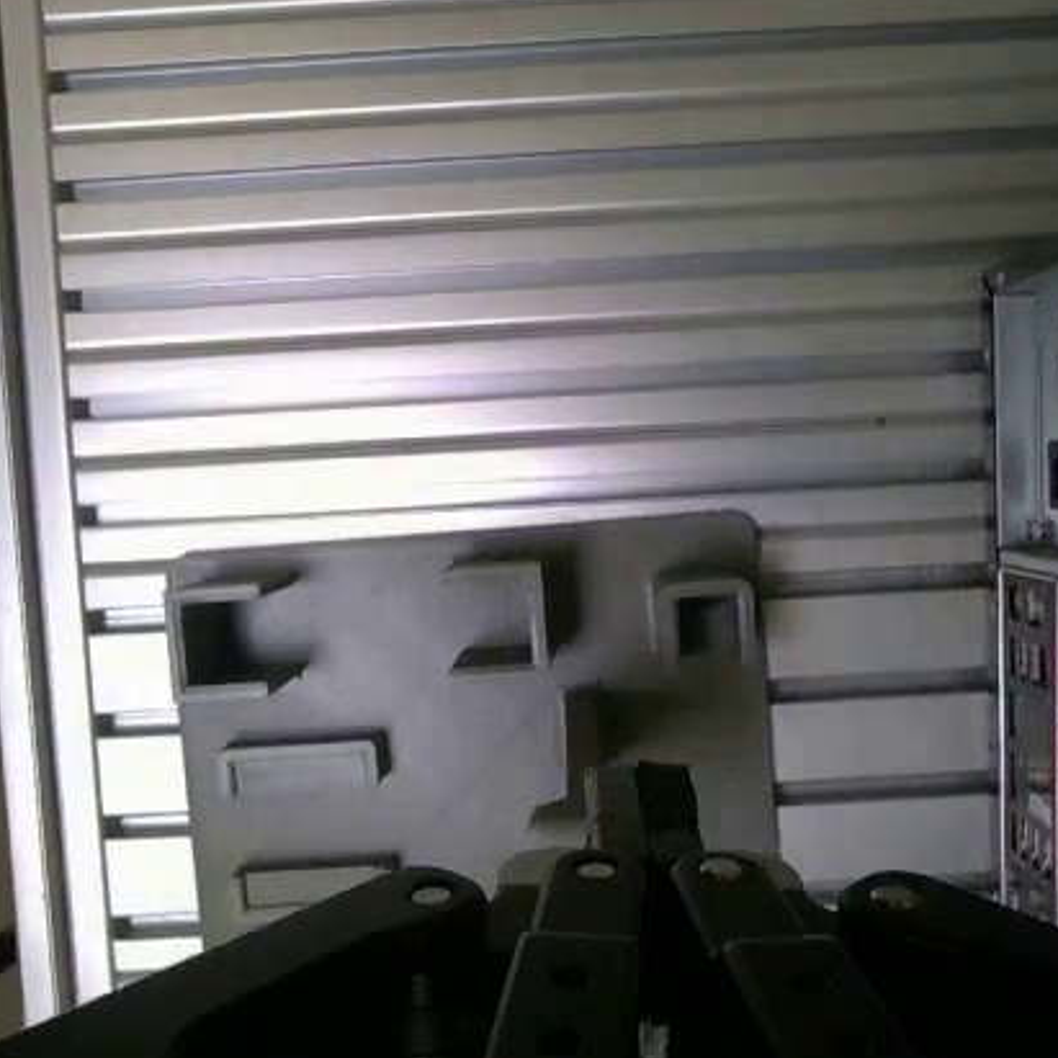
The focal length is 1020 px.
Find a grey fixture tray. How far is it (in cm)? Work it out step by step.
Position in the image: (392, 701)
Edges: (187, 750), (766, 697)
Apparent size = sqrt((766 - 187)**2 + (750 - 697)**2) = 581 px
Real size ~ 21.6 cm
Depth = focal length * real size / apparent size = 1020 * 21.6 / 581 = 37.9 cm
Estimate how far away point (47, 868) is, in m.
0.385
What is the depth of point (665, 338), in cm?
37.2
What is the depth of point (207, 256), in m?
0.374
